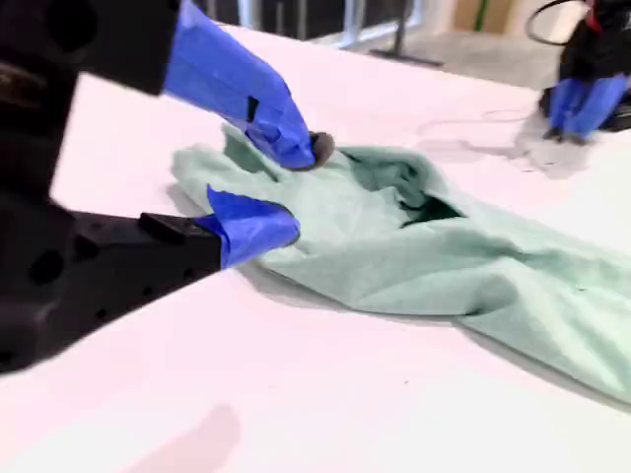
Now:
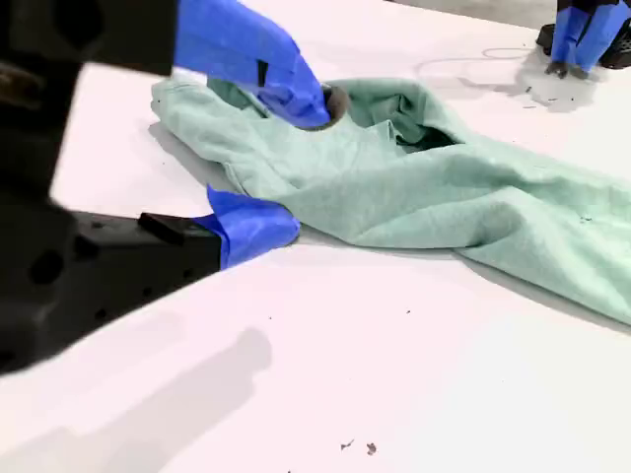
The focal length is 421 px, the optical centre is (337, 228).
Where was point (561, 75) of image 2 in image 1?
[560, 140]
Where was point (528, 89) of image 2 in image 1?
[527, 152]
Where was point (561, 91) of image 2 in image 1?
[559, 155]
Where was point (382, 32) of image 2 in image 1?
[388, 93]
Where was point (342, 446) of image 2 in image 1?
out of view
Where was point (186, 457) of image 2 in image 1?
out of view
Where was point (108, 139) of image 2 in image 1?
[127, 202]
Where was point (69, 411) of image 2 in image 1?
out of view
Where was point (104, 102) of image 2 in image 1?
[125, 165]
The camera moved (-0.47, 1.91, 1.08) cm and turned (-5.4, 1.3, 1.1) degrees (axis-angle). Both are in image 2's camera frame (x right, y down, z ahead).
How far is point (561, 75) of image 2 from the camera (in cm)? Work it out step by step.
Same point in image 1: (560, 140)
Lens distortion: too large to triangulate
Depth by eye ≈ 42.4 cm
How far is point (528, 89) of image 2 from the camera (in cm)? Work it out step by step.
Same point in image 1: (527, 152)
Lens distortion: too large to triangulate
Depth by eye ≈ 39.9 cm
